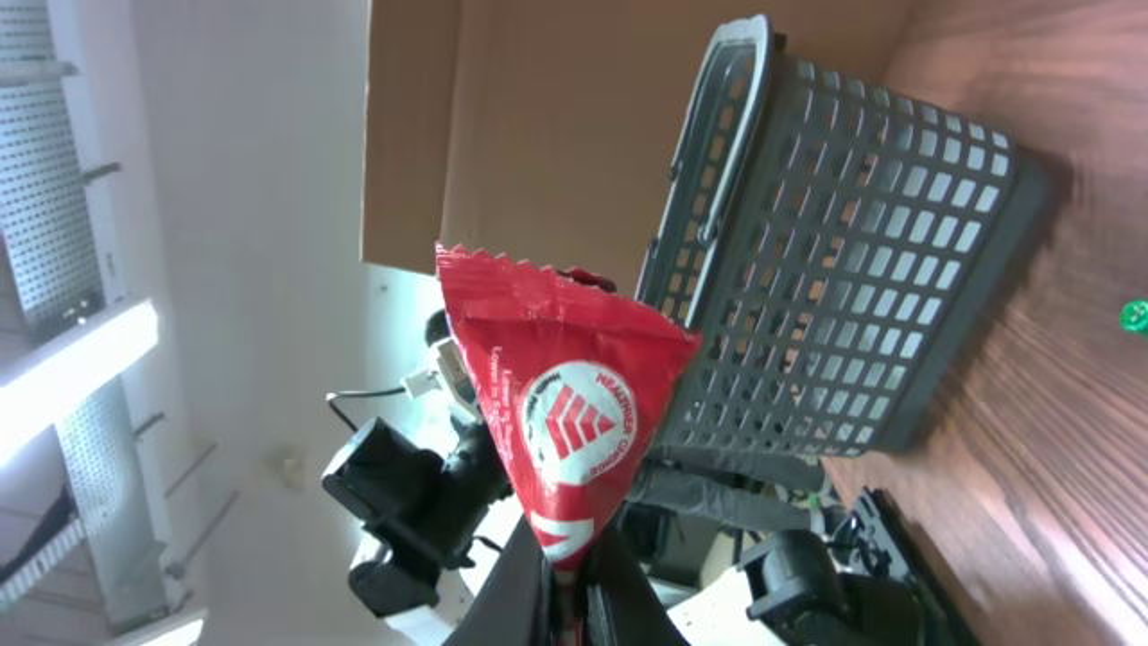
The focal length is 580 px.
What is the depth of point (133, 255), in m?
2.90
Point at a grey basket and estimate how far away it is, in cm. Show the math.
Position in the image: (854, 205)
Edge pixels: (715, 450), (891, 92)
Apparent size = √((891 - 715)² + (450 - 92)²) = 399 px
Actual size ≈ 36.5 cm
Depth = focal length · actual size / apparent size = 580 · 36.5 / 399 = 53.1 cm
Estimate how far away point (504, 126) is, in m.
0.96
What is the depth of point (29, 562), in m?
2.98
